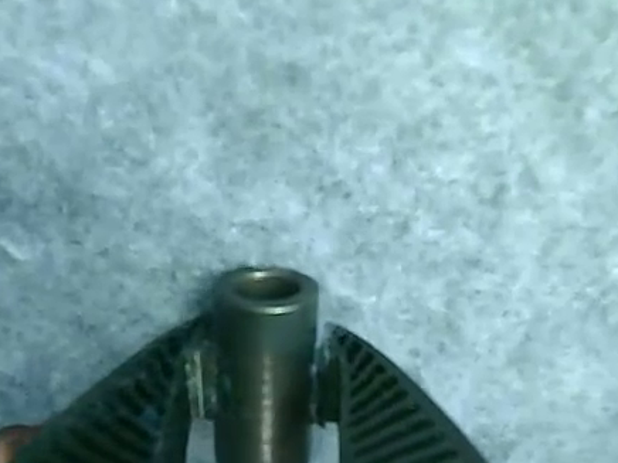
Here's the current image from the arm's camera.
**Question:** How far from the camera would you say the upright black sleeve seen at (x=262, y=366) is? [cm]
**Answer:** approx. 10.4 cm

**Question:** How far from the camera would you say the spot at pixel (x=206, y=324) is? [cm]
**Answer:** approx. 11.8 cm

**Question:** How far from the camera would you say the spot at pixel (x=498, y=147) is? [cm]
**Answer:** approx. 11.3 cm

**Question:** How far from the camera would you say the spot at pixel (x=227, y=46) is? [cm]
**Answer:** approx. 10.5 cm

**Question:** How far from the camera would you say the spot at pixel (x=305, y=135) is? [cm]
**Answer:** approx. 11.0 cm

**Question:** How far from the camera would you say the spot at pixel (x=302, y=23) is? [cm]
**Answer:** approx. 10.4 cm

